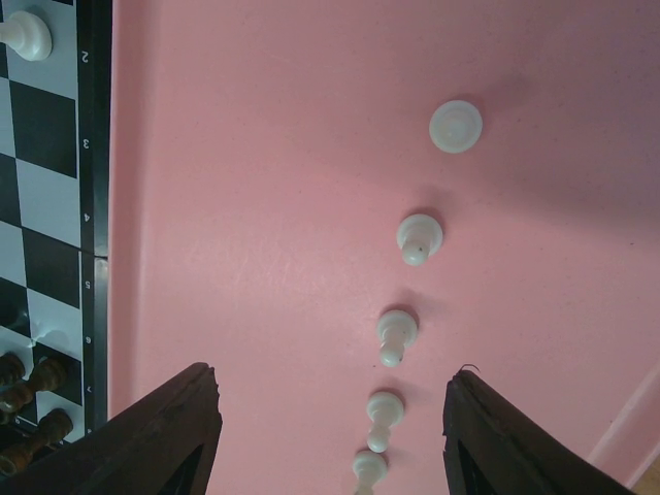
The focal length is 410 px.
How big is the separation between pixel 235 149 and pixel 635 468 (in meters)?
0.186

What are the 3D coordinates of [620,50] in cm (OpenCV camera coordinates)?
(8.1, -5.5, 11.1)

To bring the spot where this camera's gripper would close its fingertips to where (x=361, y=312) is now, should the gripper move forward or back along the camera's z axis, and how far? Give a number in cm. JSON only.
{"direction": "forward", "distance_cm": 6.7}

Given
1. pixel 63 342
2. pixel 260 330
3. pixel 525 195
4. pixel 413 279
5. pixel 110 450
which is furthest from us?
pixel 63 342

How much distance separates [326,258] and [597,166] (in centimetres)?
9.5

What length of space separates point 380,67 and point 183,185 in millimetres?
90

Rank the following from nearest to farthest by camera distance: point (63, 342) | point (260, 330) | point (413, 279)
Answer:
point (413, 279)
point (260, 330)
point (63, 342)

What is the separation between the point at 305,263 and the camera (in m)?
0.161

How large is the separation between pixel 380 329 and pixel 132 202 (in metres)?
0.115

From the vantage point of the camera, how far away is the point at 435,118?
12.7 cm

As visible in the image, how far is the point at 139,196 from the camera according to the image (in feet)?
0.555

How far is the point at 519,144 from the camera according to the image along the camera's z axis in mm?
126

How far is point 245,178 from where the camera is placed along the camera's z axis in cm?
15.6

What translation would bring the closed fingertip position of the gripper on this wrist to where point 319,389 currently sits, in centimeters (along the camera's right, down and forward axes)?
(-0.6, 3.0, 8.6)

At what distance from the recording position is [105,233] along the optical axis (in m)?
0.170

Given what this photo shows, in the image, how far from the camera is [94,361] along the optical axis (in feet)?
0.655

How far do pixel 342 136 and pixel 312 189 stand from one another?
2.2 centimetres

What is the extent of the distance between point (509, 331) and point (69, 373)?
0.213m

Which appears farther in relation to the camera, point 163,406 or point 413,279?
point 413,279

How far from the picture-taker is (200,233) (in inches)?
6.71

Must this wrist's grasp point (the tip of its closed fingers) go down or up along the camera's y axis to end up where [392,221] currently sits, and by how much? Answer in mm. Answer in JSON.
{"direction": "up", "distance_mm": 43}

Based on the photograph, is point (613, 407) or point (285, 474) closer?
point (613, 407)

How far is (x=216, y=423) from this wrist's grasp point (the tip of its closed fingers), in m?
0.028

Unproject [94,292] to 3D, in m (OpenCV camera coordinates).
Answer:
(-0.108, 0.021, 0.183)

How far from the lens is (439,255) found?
0.145 metres

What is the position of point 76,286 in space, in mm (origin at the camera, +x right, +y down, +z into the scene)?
(-117, 18, 185)
